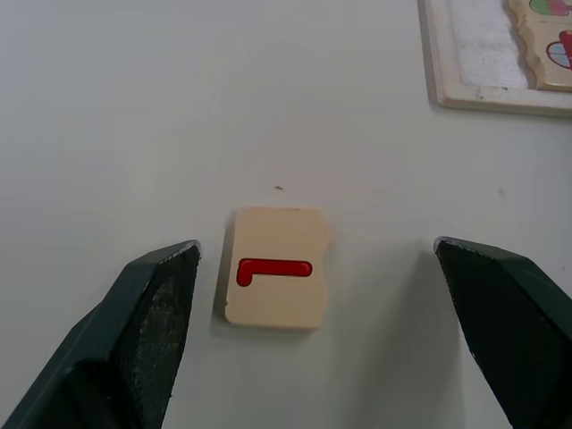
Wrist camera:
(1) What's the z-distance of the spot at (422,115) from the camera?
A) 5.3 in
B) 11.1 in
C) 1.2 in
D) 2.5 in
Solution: A)
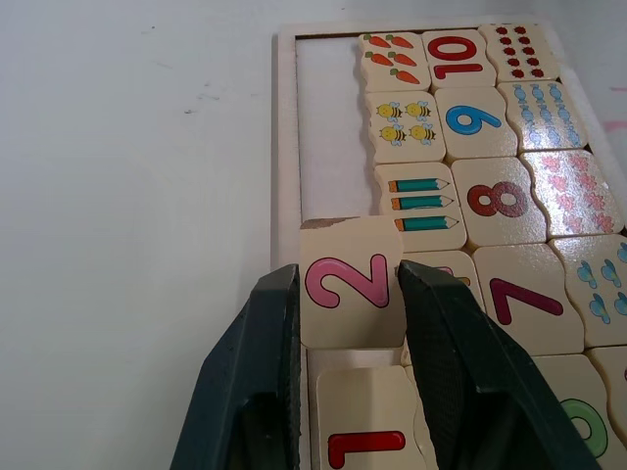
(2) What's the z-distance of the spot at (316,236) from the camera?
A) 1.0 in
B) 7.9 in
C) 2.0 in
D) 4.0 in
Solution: D)
